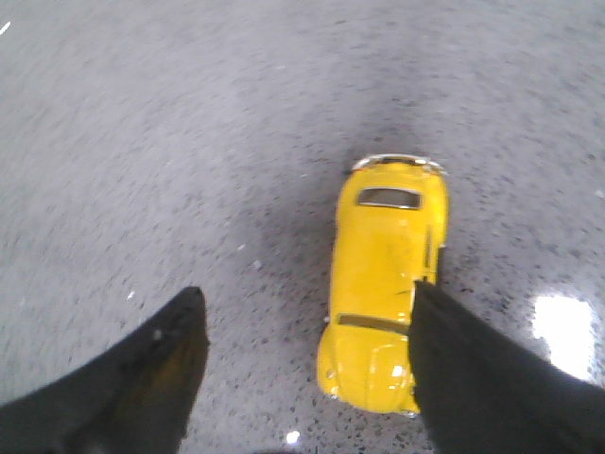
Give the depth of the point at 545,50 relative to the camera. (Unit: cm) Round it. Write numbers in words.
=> Twenty-one centimetres.
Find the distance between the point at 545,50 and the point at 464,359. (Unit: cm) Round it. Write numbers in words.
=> Seventeen centimetres.
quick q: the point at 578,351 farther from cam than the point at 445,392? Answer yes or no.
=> Yes.
